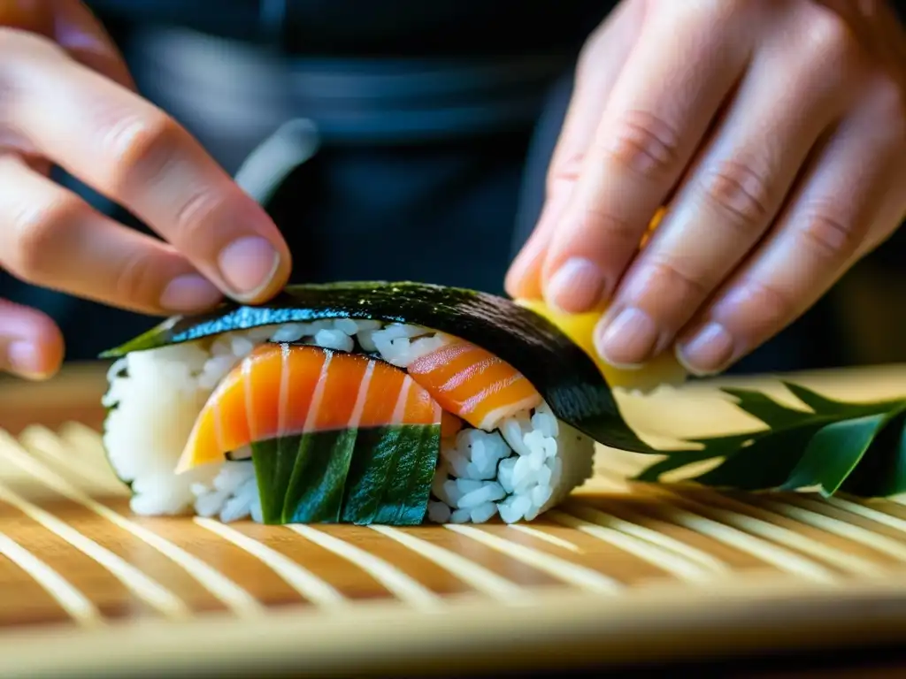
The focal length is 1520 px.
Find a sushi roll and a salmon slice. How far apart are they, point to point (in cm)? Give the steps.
Sushi roll: pixel (362, 409), depth ≈ 34.3 cm
Salmon slice: pixel (304, 401), depth ≈ 34.3 cm
Offset across the image ≈ 1.3 cm
Depth offset = 34.3 − 34.3 = 0.0 cm
Straight-line distance = √(offset across the image² + depth offset²) = √(1.3² + 0.0²) = 1.3 cm
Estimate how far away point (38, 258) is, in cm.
35.2
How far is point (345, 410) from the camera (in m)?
0.343
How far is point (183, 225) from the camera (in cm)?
34.4
